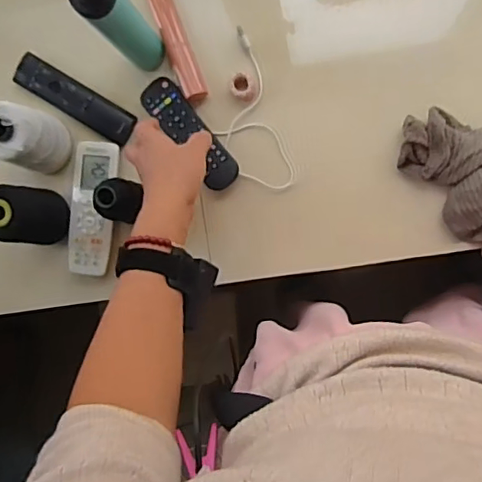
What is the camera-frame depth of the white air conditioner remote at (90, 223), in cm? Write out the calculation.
Edges: (98, 142), (86, 276)
Real span parallel to the image plane ≈ 16.4 cm
Span in the image = √((98 - 86)² + (276 - 142)²) = 135 px
Focal length ≈ 540 px
Distance from the camera = focal length · real span / span in the image = 540 · 16.4 / 135 = 65.6 cm
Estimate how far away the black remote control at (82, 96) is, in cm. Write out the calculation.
Edges: (18, 64), (131, 134)
Real span parallel to the image plane ≈ 16.2 cm
Span in the image = √((131 - 18)² + (134 - 64)²) = 133 px
Distance from the camera = focal length · real span / span in the image = 540 · 16.2 / 133 = 65.8 cm
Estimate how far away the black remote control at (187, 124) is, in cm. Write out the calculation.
Edges: (149, 83), (231, 185)
Real span parallel to the image plane ≈ 15.4 cm
Span in the image = √((231 - 149)² + (185 - 83)²) = 131 px
Distance from the camera = focal length · real span / span in the image = 540 · 15.4 / 131 = 63.5 cm
